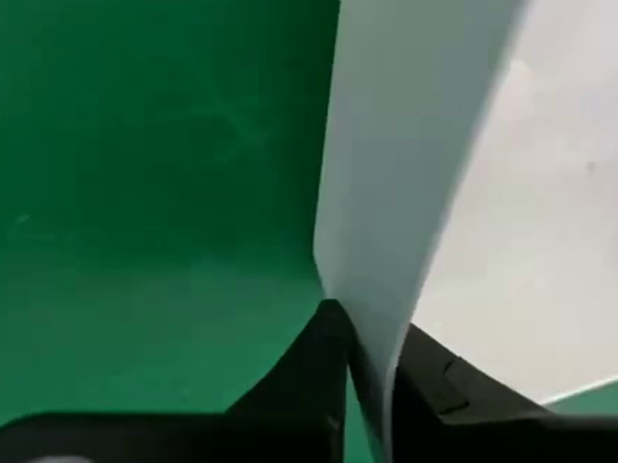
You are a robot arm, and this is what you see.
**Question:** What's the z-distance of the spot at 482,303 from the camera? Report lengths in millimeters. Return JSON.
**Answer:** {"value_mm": 164}

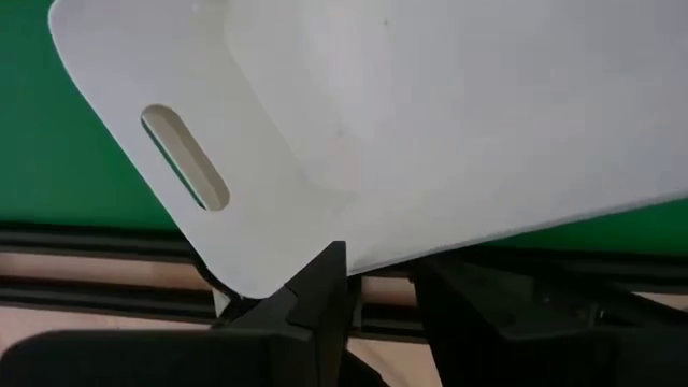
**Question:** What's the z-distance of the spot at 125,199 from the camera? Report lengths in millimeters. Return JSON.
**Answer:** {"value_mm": 296}

